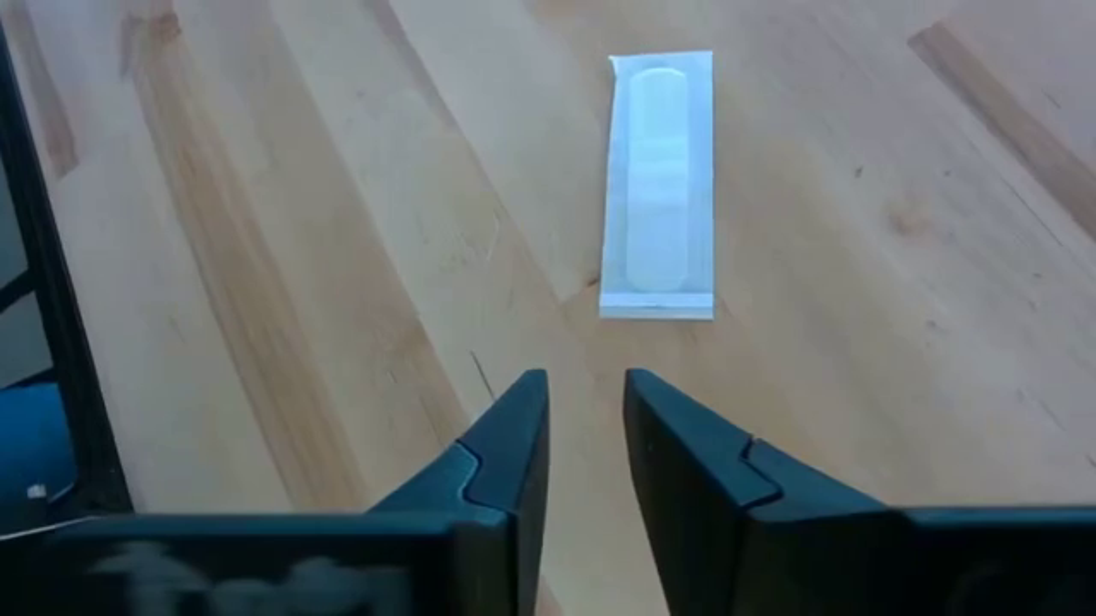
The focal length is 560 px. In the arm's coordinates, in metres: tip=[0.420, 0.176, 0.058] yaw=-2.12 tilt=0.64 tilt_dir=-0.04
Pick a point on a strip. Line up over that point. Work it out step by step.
Strip: at (660, 185)
Spot straight below the gripper: (651, 403)
Offset right in the picture ≈ 0.005 m
Offset up in the picture ≈ 0.069 m
Picture right, in the arm's axes = (cos(yaw), sin(yaw)) = (cos(-2.12), sin(-2.12)) = (-0.522, -0.853)
Picture up, in the arm's axes = (-sin(yaw), cos(yaw)) = (0.853, -0.522)
Move = offset right · picture right + offset up · picture up = 0.005 · (-0.522, -0.853) + 0.069 · (0.853, -0.522) = (0.056, -0.040) m
Target = tip + move = (0.420, 0.176) + (0.056, -0.040) = (0.476, 0.136) m
Distance to move = √(0.056² + (-0.040)²) = 0.069 m
Lined up to begin with (within 0.02 m)? 0.069 ≥ 0.02, so no
